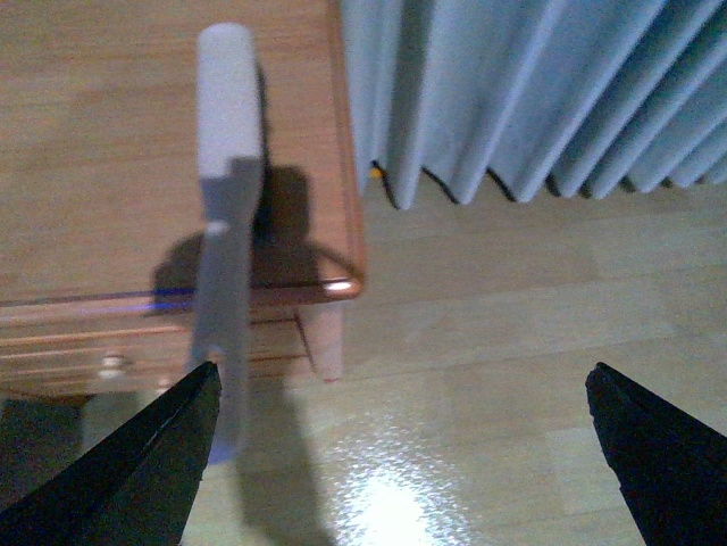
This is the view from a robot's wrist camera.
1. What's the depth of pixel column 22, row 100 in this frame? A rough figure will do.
35 cm
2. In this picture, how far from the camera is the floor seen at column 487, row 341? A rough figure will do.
77 cm
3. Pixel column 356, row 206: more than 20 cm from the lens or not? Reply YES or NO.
YES
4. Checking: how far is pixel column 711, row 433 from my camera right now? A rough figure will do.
8 cm
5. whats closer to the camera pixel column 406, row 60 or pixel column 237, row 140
pixel column 237, row 140
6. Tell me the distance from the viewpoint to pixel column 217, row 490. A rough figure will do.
67 cm
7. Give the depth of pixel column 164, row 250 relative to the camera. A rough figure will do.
30 cm
